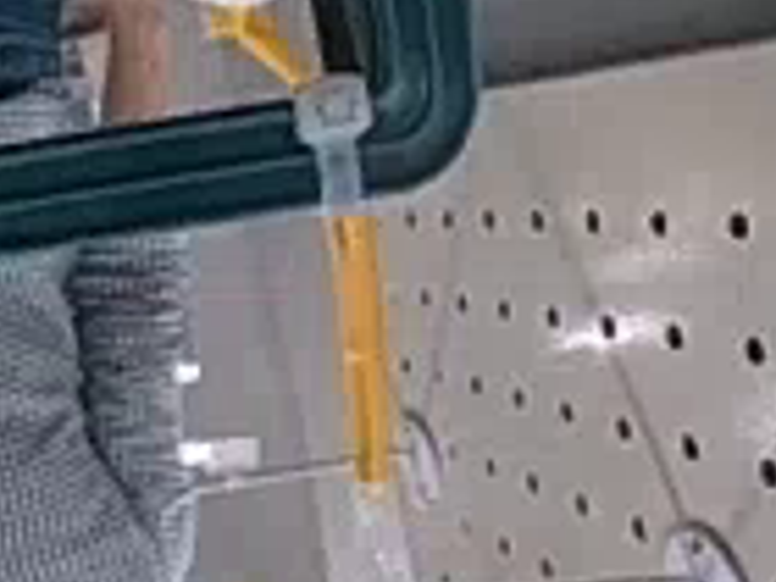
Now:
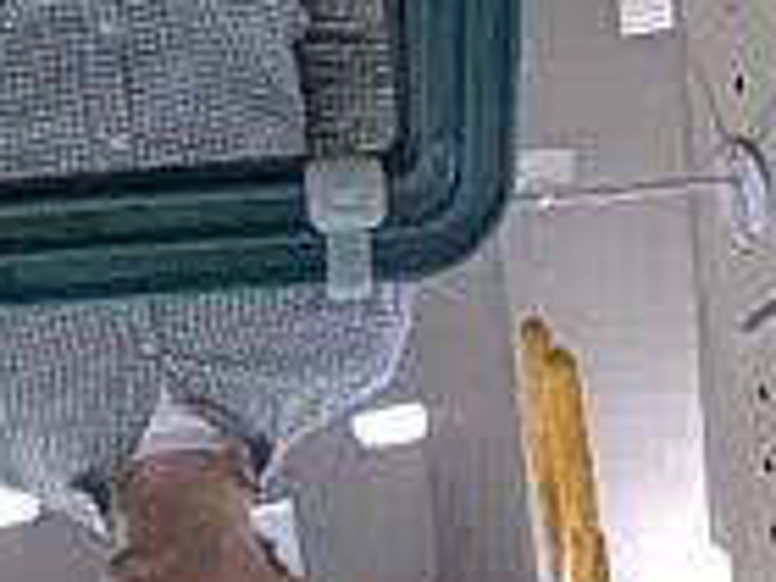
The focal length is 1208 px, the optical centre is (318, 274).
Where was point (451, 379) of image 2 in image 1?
[270, 571]
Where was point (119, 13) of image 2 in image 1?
out of view
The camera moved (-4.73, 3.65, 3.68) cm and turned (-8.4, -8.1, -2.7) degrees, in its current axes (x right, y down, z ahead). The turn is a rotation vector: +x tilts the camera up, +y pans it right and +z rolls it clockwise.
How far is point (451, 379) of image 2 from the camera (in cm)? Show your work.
Same point in image 1: (270, 571)
Lens distortion: small
With the camera's turn undone = (270, 571) rotated by (8.4, 8.1, 2.7) degrees = (431, 390)
Disparity in x = 431 - 451 = -20 px
Pixels from centre = 431 - 318 = 113 px
Depth = (focal length · move right - pixels from centre · move ahead) / disparity = (1208 · (-4.73) - 113 · 3.68) / (-20) = (-5713.84 - 415.84) / (-20) = -6129.68 / (-20) = 306.5 cm
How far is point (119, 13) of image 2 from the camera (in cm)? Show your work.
Same point in image 1: out of view, so can't triangulate
Estimated depth ≈ 92.6 cm
